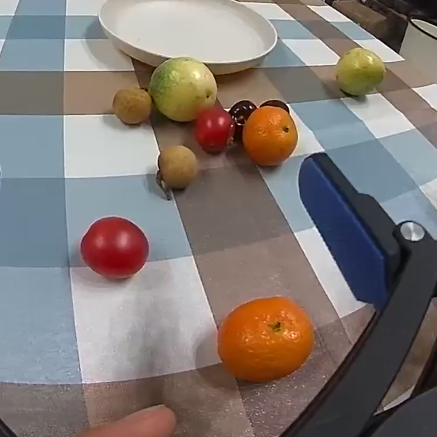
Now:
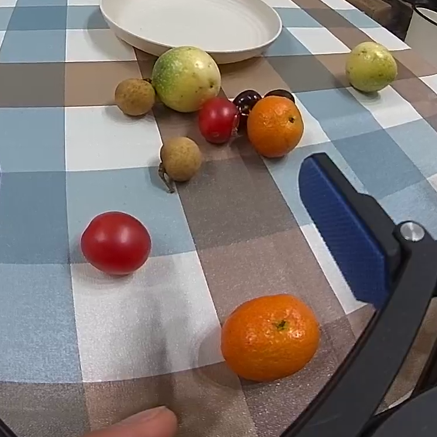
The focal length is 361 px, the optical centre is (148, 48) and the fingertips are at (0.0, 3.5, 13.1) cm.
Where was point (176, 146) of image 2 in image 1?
[173, 154]
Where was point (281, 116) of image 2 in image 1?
[276, 126]
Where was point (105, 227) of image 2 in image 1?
[104, 232]
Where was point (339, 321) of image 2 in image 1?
[333, 324]
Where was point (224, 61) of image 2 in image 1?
[220, 72]
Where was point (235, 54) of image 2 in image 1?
[231, 65]
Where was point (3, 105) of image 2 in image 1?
[3, 112]
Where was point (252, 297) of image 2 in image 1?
[248, 300]
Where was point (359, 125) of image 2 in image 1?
[352, 135]
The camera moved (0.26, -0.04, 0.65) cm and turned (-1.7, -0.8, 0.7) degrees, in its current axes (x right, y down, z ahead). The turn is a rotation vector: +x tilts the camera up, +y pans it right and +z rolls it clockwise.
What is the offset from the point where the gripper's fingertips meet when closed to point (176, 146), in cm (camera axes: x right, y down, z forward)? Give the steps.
In image 1: (173, 154)
Lens distortion: small
Corrected for the turn = (173, 154) rotated by (1.7, 0.8, -0.7) degrees = (179, 142)
Parallax in y = 142 - 146 = -4 px, too small to triangulate
Depth by eye ~ 23.5 cm
Right of the camera ~ 1.8 cm
Down from the camera ~ 6.6 cm
From the fingertips = (right, down, depth) - fingertips = (1.8, 6.6, 23.5) - (0.0, 3.5, 13.1) = (1.8, 3.1, 10.4) cm
Would the fingertips close on that exact spot? no
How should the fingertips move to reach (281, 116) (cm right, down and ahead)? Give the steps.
In image 1: (276, 126)
Lens distortion: too large to triangulate
Depth by eye ~ 24.9 cm
Right of the camera ~ 9.7 cm
Down from the camera ~ 5.0 cm
From the fingertips = (right, down, depth) - fingertips = (9.7, 5.0, 24.9) - (0.0, 3.5, 13.1) = (9.7, 1.5, 11.8) cm
Would the fingertips close on that exact spot? no
